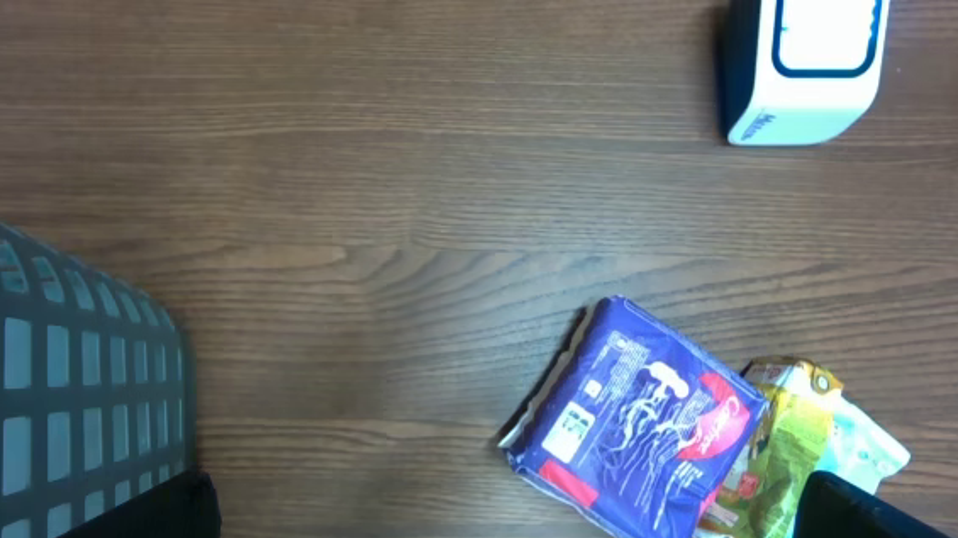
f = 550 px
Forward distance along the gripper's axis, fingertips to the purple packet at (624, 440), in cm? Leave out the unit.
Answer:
19.8
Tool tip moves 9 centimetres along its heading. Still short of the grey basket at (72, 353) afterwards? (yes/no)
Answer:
Yes.
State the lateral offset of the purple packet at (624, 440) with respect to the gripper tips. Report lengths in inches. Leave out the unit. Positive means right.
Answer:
3.1
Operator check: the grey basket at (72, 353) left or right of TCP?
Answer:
left
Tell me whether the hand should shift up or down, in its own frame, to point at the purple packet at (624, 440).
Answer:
down
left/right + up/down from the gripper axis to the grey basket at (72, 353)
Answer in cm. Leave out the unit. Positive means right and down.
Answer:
(-18.2, 4.8)
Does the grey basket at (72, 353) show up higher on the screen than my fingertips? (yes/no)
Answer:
Yes.
